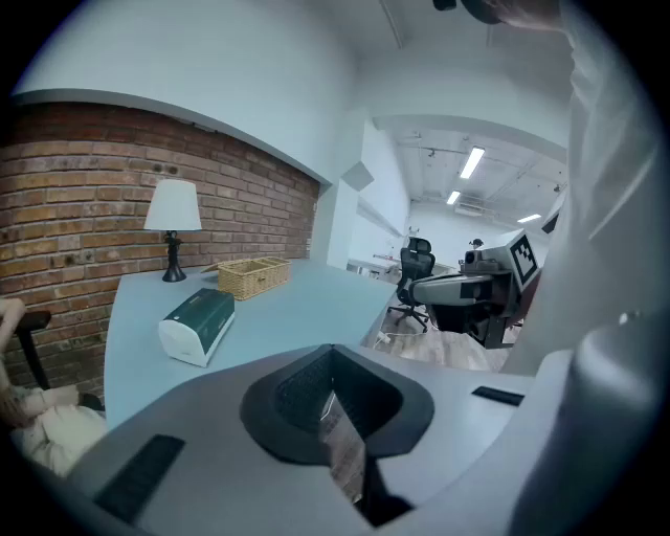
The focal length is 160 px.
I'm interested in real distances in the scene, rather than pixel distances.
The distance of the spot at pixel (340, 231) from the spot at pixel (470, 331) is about 52 in.
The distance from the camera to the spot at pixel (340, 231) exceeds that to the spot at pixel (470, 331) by 48 in.
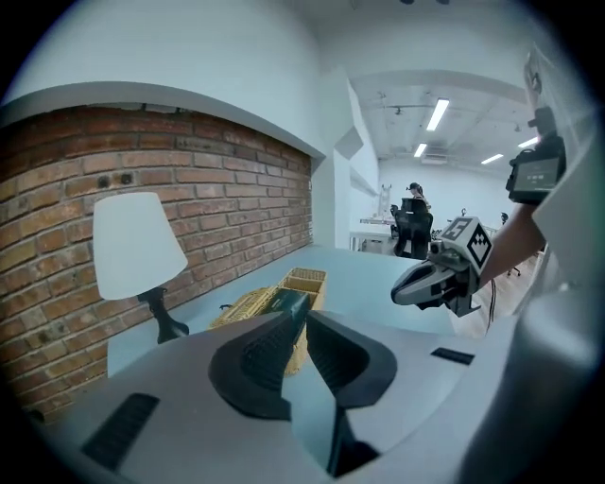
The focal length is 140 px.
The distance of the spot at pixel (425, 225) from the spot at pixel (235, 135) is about 76 in.
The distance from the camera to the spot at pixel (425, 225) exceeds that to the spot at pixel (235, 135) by 33 in.
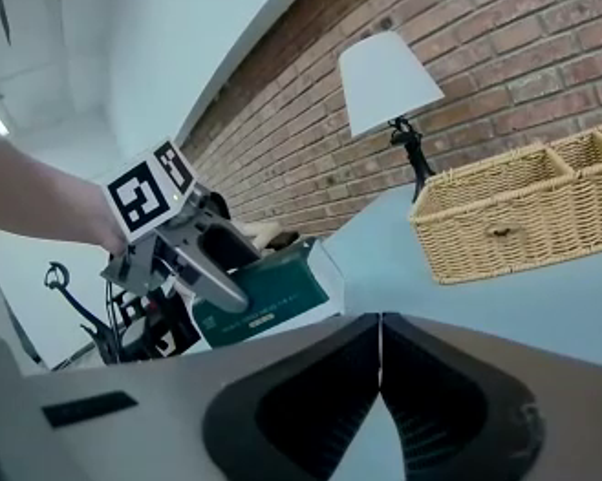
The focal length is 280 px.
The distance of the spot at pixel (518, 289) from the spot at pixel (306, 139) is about 36 in.
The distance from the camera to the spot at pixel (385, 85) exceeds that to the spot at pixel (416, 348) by 14 in.
